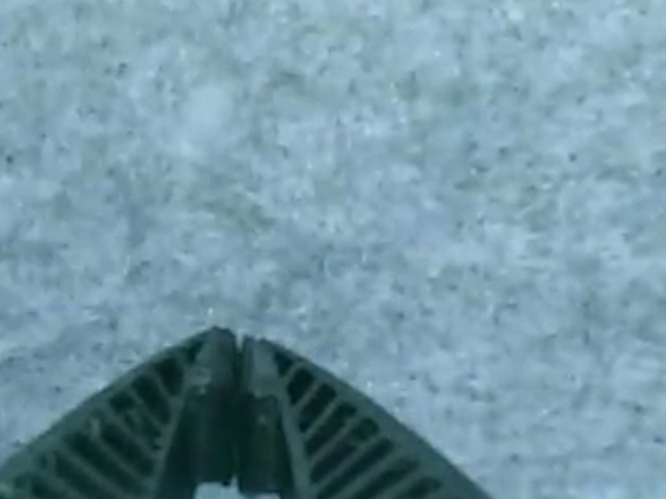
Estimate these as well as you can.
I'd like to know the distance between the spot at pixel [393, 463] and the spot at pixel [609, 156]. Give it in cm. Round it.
6 cm

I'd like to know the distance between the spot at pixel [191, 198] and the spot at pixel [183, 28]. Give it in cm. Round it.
3 cm

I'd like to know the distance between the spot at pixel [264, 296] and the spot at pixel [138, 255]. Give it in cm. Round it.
2 cm

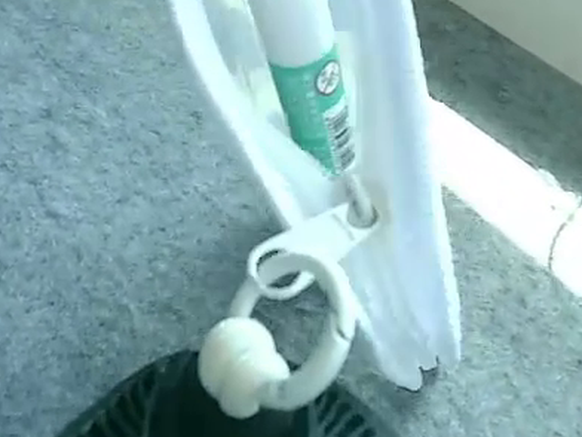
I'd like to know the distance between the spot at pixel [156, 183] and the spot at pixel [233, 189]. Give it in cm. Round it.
4 cm

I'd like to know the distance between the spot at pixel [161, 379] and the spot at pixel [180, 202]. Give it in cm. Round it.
22 cm

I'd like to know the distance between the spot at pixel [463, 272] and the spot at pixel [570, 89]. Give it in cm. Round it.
20 cm

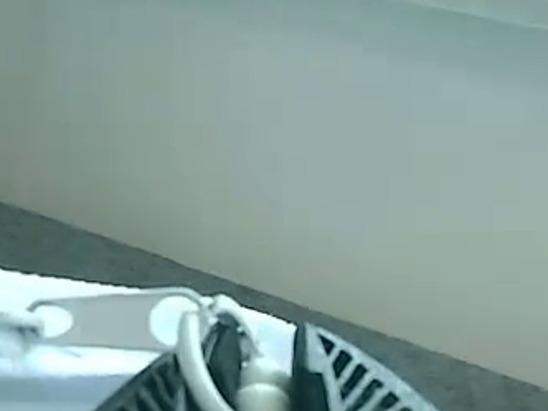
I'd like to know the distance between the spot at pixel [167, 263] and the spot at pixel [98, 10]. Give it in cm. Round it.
19 cm

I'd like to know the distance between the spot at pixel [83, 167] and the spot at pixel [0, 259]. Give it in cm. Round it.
10 cm

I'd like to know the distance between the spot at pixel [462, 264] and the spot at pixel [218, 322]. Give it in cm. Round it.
40 cm

